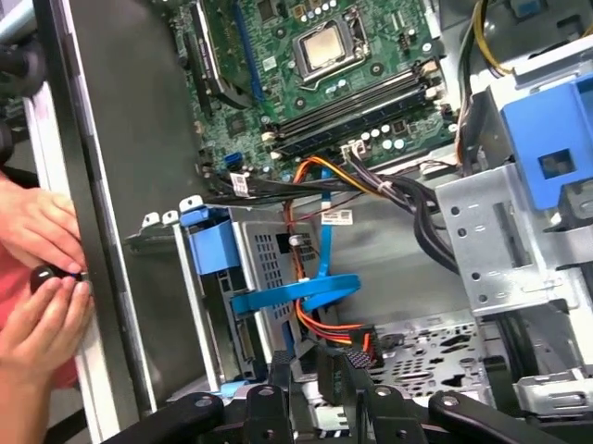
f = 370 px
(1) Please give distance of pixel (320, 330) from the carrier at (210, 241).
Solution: 3.8 inches.
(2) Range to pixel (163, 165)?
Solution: 13.0 inches.
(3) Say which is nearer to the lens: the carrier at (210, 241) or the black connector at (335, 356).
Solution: The black connector.
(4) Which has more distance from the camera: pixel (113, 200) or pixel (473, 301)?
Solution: Pixel (113, 200).
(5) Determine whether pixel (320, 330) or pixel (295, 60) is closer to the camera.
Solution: Pixel (320, 330).
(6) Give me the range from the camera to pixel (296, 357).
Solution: 9.9 inches.
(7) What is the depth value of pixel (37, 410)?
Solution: 19.3 inches.
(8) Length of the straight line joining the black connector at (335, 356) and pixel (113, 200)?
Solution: 7.3 inches.
